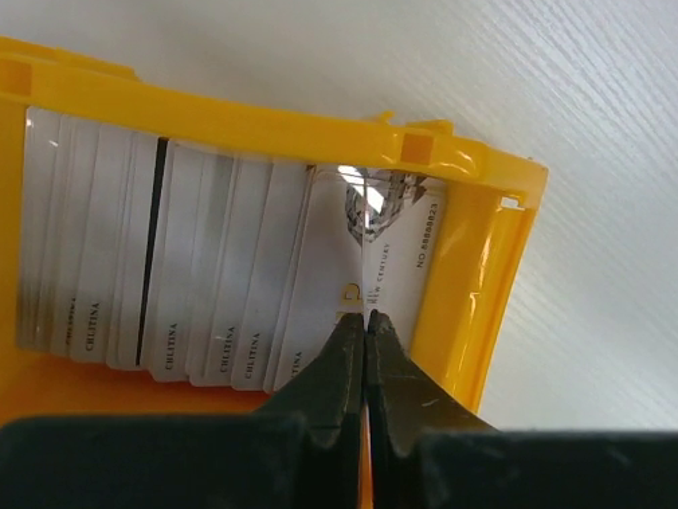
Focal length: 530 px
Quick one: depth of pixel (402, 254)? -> Around 19.1 cm.
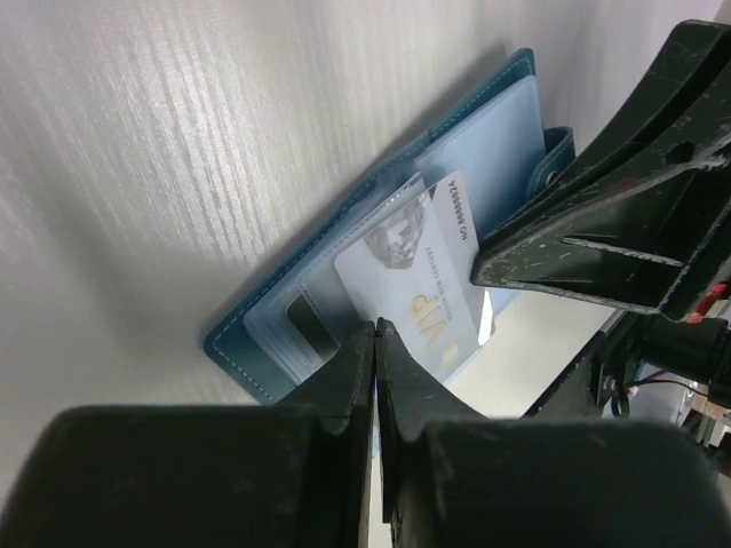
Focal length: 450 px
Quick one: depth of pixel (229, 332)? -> Around 12.4 cm.
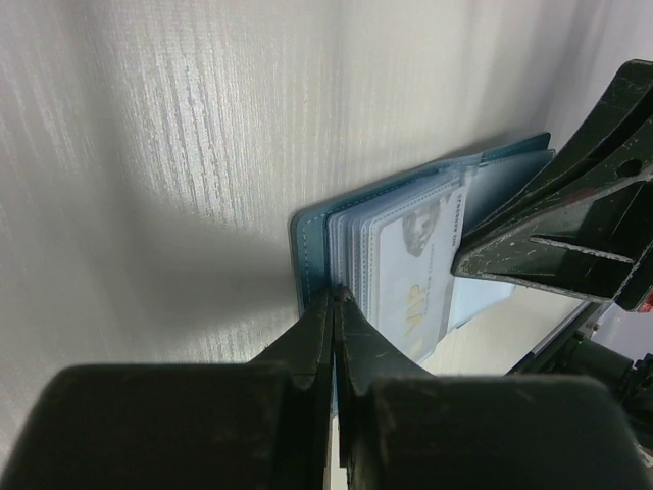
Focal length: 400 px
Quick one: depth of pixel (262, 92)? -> Around 10.7 cm.
